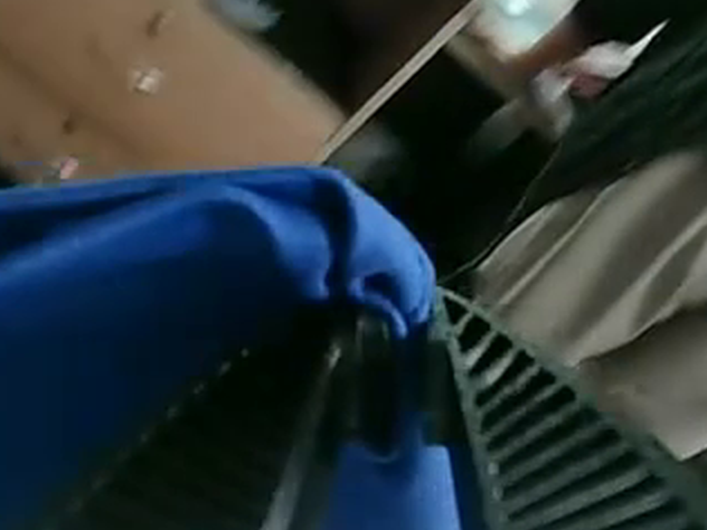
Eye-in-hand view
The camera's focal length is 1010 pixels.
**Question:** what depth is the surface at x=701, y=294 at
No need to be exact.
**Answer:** Maybe 1.18 m.

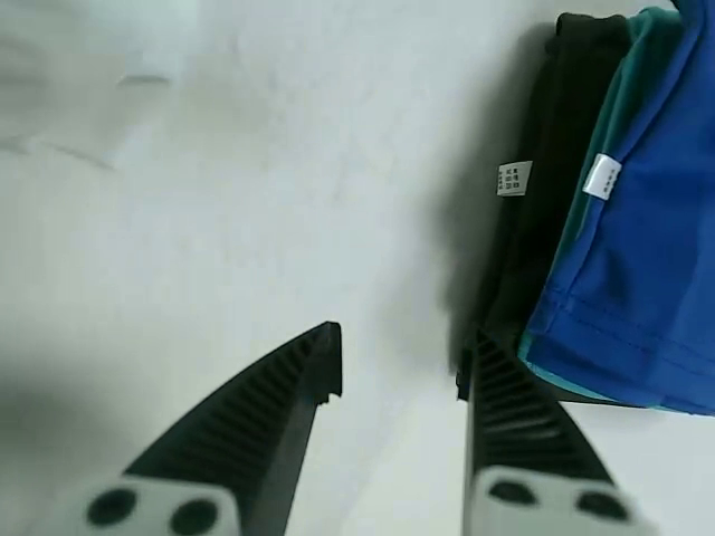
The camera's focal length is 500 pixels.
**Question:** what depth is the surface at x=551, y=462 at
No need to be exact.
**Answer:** Maybe 0.08 m.

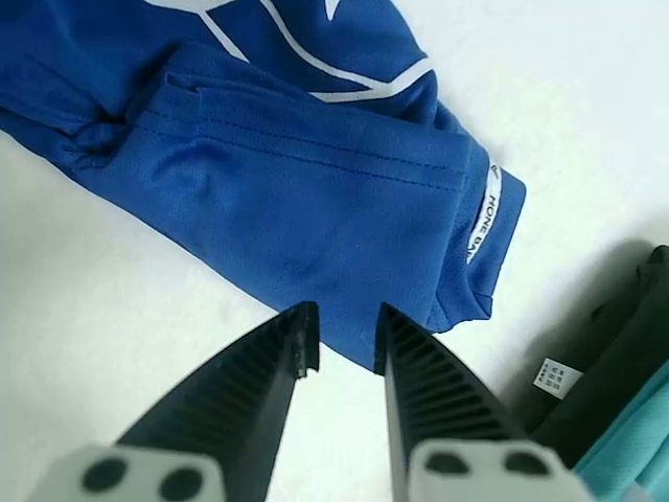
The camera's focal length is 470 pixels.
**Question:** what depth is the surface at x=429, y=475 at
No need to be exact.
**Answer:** Maybe 0.07 m.

